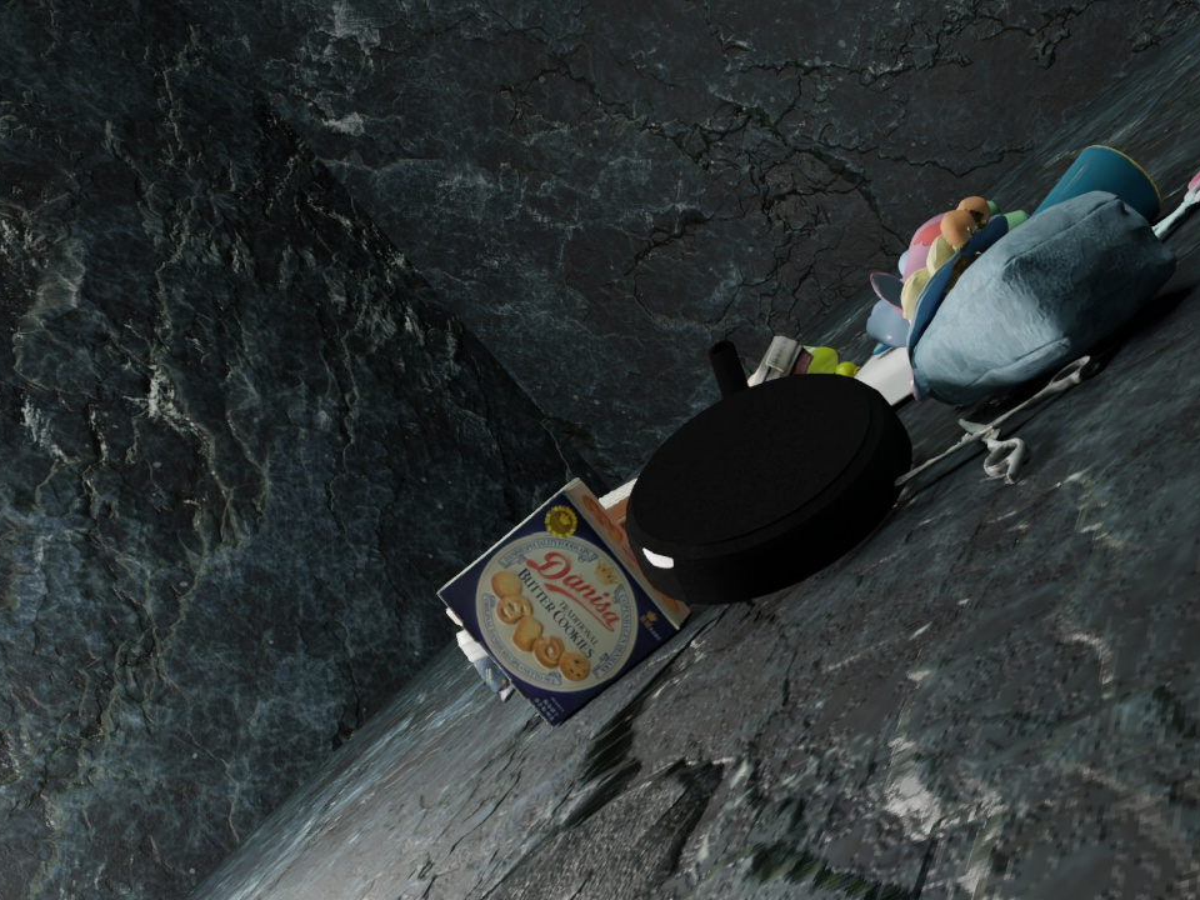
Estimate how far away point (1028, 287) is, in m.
0.654
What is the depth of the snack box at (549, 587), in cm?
91.6
